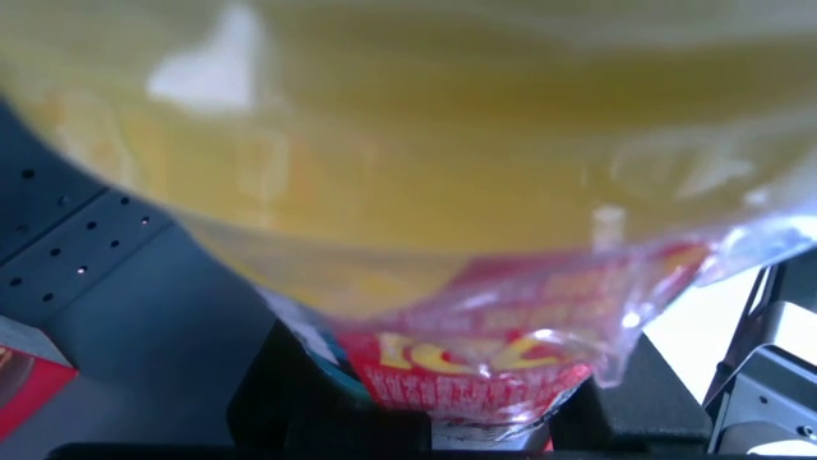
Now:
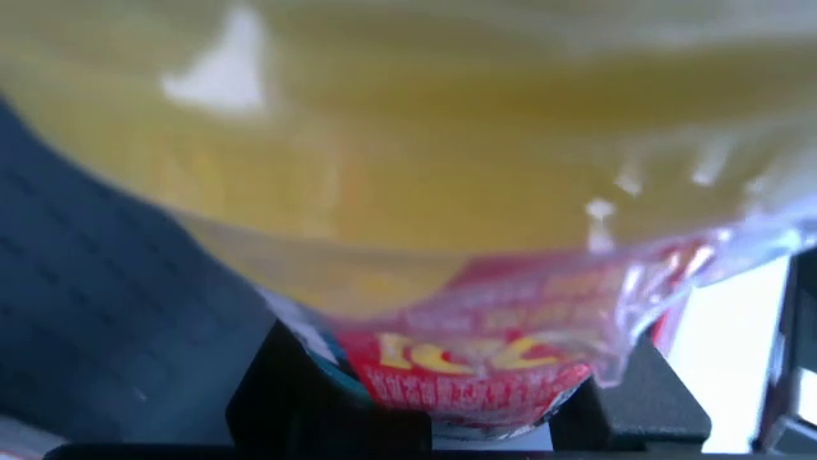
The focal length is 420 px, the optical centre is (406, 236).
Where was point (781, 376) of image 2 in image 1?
[761, 305]
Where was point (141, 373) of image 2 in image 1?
[73, 245]
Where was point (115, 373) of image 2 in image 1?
[39, 241]
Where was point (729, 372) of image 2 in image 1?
[710, 299]
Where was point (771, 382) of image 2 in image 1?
[749, 311]
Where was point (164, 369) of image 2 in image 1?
[102, 244]
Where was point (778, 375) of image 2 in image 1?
[758, 304]
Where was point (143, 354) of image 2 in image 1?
[74, 223]
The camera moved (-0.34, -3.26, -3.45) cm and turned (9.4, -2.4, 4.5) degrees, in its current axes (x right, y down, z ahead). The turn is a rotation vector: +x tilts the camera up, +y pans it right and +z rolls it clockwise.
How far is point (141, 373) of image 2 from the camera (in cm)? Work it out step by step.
Same point in image 1: (73, 245)
Lens distortion: small
With the camera's turn undone = (73, 245) rotated by (-9.4, 2.4, -4.5) degrees = (98, 339)
Parallax in x = 98 - 141 = -43 px
Pixels from centre = 98 - 406 = -308 px
Depth = (focal length * move right - pixels from centre * move ahead) / parallax = (420 * (-0.34) - (-308) * (-3.45)) / (-43) = (-142.8 - 1062.6) / (-43) = -1205.4 / (-43) = 28.0 cm
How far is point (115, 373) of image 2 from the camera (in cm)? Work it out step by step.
Same point in image 1: (39, 241)
Lens distortion: small
With the camera's turn undone = (39, 241) rotated by (-9.4, 2.4, -4.5) degrees = (66, 337)
Parallax in x = 66 - 115 = -49 px
Pixels from centre = 66 - 406 = -340 px
Depth = (focal length * move right - pixels from centre * move ahead) / parallax = (420 * (-0.34) - (-340) * (-3.45)) / (-49) = (-142.8 - 1173) / (-49) = -1315.8 / (-49) = 26.9 cm
